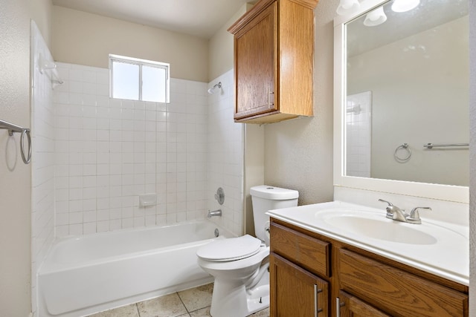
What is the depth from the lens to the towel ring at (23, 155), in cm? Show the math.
Opposite edges: (25, 129), (26, 164)
Real size across the line of sight ≈ 18.2 cm
Size in pixels = √((26 − 25)² + (164 − 129)²) = 35 px
Focal length ≈ 240 px
Depth = focal length × real size ÷ size in pixels = 240 × 18.2 ÷ 35 = 124.8 cm
